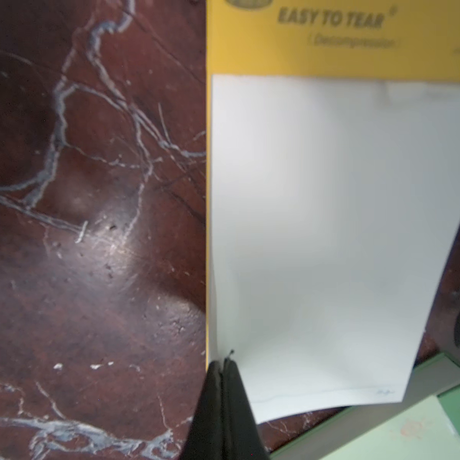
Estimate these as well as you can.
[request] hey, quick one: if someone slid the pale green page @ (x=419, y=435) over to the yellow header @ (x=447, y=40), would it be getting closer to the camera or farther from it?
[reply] Closer
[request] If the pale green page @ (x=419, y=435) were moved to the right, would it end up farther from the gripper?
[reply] Yep
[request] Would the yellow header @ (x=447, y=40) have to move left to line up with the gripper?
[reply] Yep
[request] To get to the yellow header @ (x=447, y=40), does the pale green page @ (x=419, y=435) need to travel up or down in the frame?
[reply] Up
